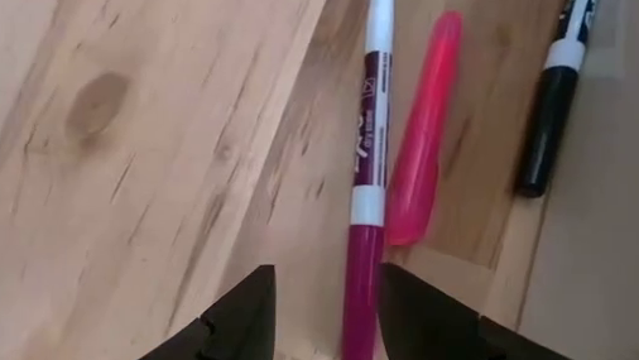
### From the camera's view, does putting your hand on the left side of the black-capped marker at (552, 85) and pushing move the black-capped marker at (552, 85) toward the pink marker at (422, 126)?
No

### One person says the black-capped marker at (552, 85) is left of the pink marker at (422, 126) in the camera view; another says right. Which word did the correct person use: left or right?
Right

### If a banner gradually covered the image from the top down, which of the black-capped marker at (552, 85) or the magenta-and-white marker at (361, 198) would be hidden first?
The black-capped marker

